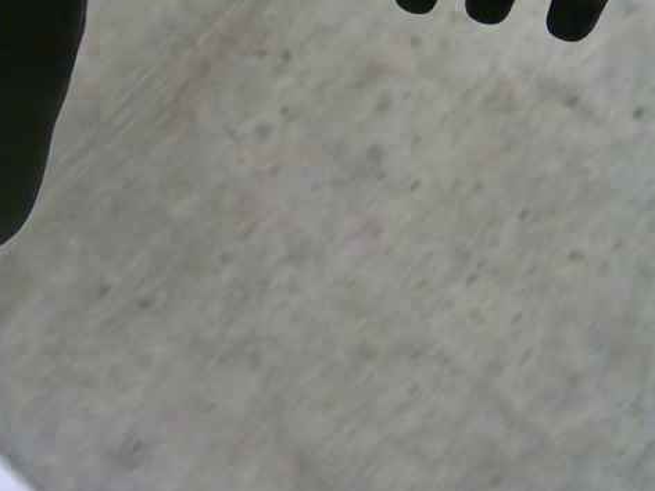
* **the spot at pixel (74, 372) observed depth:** 46.8 cm
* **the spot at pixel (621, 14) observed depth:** 52.4 cm
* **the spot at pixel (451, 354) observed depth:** 47.6 cm
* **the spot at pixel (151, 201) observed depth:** 49.0 cm
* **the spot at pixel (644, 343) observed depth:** 48.0 cm
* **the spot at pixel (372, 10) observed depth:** 52.0 cm
